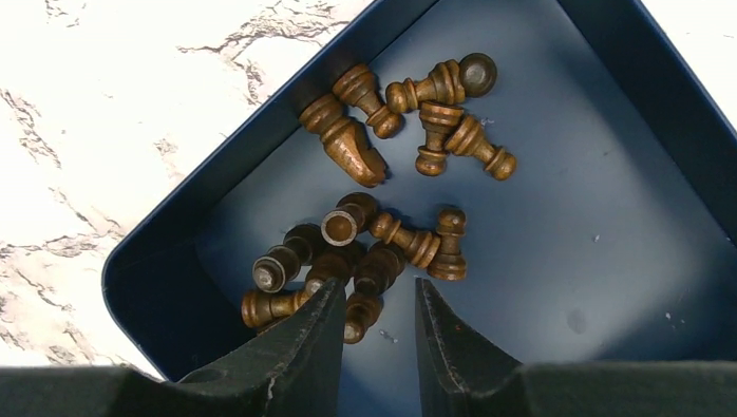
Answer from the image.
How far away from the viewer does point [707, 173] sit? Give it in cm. roughly 14.0 centimetres
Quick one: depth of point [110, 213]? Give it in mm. roughly 221 millimetres
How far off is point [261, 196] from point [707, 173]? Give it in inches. roughly 6.6 inches
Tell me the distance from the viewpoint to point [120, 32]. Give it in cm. roughly 20.3 centimetres
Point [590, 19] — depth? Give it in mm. roughly 145 millimetres
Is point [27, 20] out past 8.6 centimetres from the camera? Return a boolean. true
